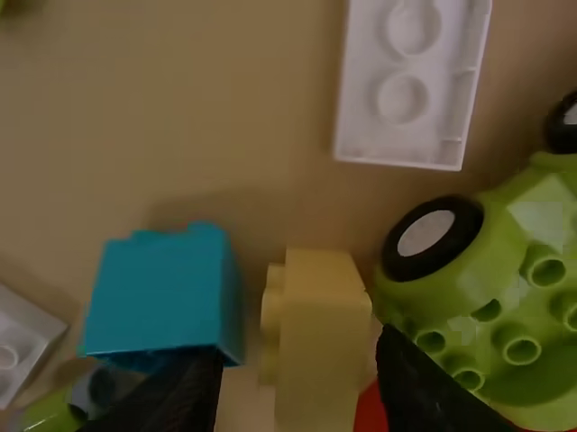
[INFO] the teal block real width (m): 0.038
[INFO] the green chassis distance from viewpoint (m): 0.084
